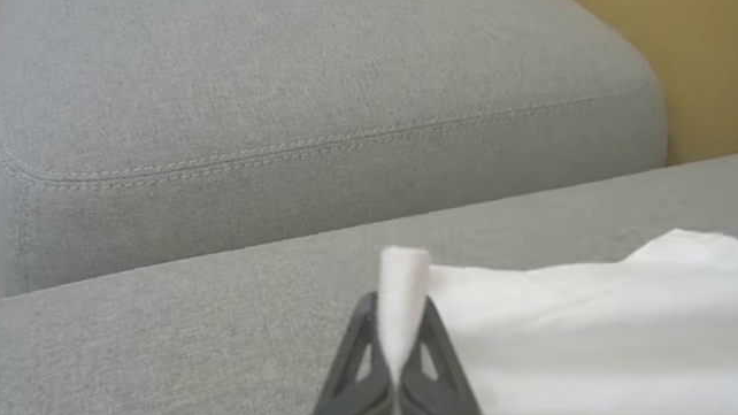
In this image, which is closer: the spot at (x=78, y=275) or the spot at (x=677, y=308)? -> the spot at (x=677, y=308)
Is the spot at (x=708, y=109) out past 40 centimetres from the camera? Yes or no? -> yes
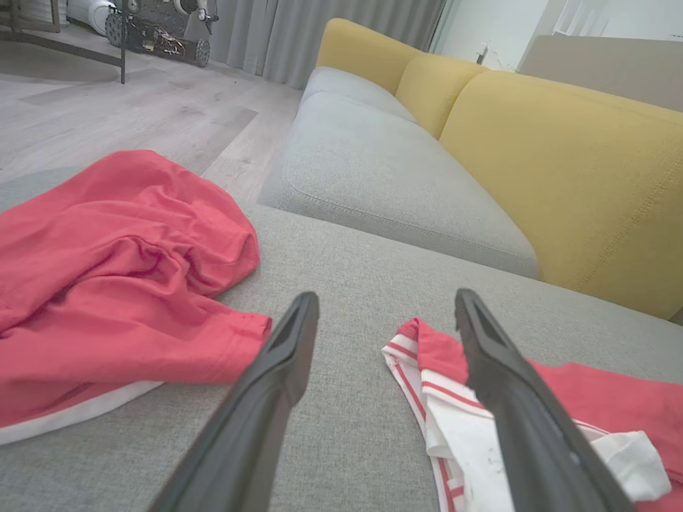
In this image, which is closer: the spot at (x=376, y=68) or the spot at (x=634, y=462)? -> the spot at (x=634, y=462)
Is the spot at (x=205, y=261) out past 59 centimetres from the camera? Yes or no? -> no
